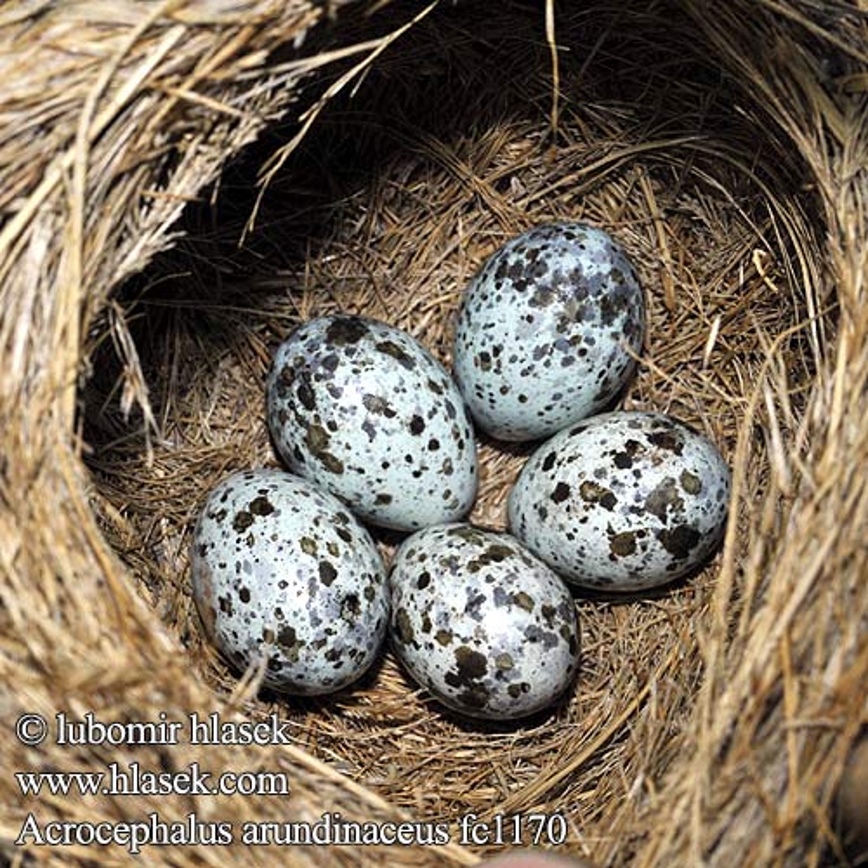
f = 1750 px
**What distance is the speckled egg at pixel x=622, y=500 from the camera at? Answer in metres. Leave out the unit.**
0.165

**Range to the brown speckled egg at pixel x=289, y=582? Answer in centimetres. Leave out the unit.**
16.1

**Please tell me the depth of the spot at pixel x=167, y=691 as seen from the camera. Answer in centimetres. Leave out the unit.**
13.8

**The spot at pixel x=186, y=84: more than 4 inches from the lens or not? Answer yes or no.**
yes

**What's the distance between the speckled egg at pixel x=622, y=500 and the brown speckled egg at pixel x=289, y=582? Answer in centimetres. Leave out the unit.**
3.2

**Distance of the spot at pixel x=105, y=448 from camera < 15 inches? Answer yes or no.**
yes

